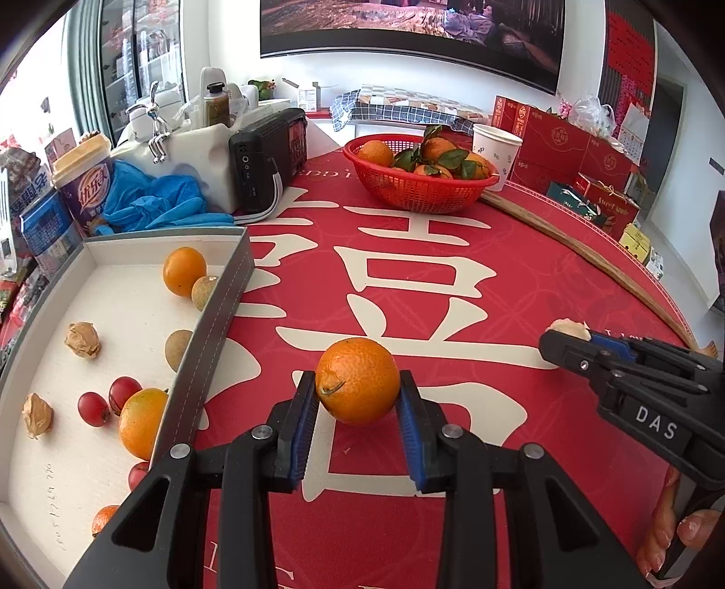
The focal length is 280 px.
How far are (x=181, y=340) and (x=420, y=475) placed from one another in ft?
0.431

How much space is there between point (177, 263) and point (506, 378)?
221mm

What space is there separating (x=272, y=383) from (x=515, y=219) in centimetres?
30.7

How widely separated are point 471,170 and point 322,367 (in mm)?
242

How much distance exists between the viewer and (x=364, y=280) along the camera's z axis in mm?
197

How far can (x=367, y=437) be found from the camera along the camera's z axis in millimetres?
125

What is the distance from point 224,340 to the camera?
0.159 metres

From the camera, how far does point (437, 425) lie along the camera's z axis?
0.081m

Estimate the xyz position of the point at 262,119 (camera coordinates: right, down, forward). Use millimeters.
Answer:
(-98, -201, 233)

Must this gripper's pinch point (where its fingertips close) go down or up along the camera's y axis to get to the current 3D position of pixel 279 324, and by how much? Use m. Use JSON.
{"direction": "up", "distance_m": 0.026}

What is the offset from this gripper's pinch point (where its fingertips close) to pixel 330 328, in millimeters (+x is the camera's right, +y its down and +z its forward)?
(-15, -24, 38)

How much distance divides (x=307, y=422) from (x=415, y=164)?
247 millimetres

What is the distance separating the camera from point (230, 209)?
247 millimetres

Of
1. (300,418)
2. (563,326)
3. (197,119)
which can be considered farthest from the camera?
(197,119)

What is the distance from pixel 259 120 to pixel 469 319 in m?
0.275

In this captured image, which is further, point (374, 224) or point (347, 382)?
point (374, 224)

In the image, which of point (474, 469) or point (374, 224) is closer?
point (474, 469)

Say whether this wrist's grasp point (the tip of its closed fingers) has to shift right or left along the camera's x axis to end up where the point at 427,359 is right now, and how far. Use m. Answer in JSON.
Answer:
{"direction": "right", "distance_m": 0.042}

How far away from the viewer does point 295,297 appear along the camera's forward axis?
0.184 meters

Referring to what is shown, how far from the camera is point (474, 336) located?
0.167 metres

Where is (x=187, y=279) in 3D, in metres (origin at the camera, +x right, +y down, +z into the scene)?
(-0.112, -0.020, 0.160)

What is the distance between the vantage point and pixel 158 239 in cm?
18.1

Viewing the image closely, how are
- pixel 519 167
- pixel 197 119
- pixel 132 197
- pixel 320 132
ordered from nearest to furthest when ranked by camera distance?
1. pixel 197 119
2. pixel 132 197
3. pixel 320 132
4. pixel 519 167

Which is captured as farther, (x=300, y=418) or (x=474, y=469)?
(x=300, y=418)

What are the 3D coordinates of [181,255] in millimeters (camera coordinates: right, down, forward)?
(-117, -37, 159)

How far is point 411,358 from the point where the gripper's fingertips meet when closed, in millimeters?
41

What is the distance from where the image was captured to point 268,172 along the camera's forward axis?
0.222m
